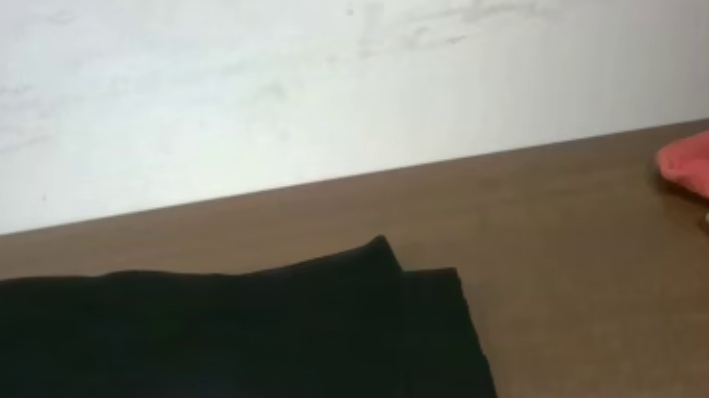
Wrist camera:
* **the spot at <356, 133> camera distance:** 61.8 cm
* **the spot at <183, 387> camera range:** 35.6 cm
* **real distance the spot at <625, 168> to the spot at <356, 133>:** 24.3 cm
* **the spot at <563, 264> depth:** 43.6 cm
* **the spot at <392, 387> or the spot at <625, 168> in front:** The spot at <392, 387>
